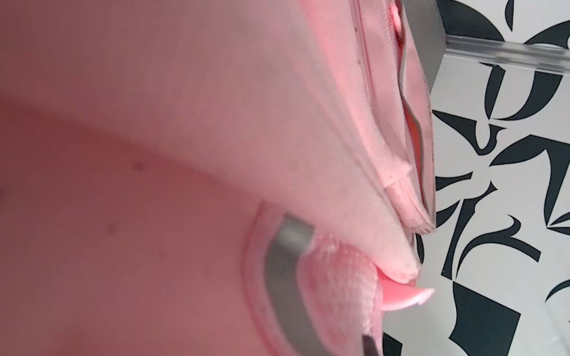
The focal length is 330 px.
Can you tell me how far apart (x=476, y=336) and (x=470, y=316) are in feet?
0.118

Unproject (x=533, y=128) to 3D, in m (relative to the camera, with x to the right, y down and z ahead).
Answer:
(0.512, -0.096, 0.594)

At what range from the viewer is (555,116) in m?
0.573

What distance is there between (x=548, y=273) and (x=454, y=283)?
0.581 ft

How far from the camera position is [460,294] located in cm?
63.5

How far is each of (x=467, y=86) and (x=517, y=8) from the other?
0.184m

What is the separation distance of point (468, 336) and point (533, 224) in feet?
0.822

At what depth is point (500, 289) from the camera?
594 mm

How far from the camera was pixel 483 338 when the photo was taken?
0.601m

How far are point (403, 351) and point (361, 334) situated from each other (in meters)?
0.743

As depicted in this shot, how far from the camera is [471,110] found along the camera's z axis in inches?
26.37

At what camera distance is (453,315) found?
0.640 m

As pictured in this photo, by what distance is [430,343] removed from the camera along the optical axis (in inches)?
25.98

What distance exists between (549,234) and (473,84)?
13.25 inches

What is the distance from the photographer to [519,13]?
52.8 cm

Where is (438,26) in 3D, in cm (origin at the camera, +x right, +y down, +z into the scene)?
(29.8, -27.7, 58.7)

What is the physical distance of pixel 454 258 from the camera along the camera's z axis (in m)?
0.653

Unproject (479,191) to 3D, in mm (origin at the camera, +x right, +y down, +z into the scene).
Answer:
(418, 27, 639)
